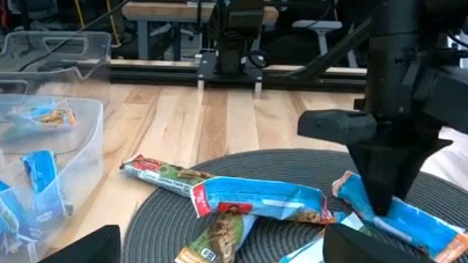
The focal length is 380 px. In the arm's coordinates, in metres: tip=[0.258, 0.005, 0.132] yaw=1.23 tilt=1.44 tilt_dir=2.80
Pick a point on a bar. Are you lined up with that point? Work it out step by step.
Bar: at (419, 231)
Spot straight below the gripper: below the image
Offset right in the image ≈ 0.191 m
Offset up in the image ≈ 0.176 m
Image right, in the arm's axes = (cos(yaw), sin(yaw)) = (cos(1.23), sin(1.23)) = (0.334, 0.942)
Image up, in the arm's axes = (-sin(yaw), cos(yaw)) = (-0.942, 0.334)
Move = offset right · image right + offset up · image up = 0.191 · (0.334, 0.942) + 0.176 · (-0.942, 0.334) = (-0.102, 0.239) m
New position = tip + move = (0.258, 0.005) + (-0.102, 0.239) = (0.156, 0.244) m
Length of the move = √((-0.102)² + 0.239²) = 0.260 m
Lined up (within 0.02 m)? 0.260 ≥ 0.02, so no
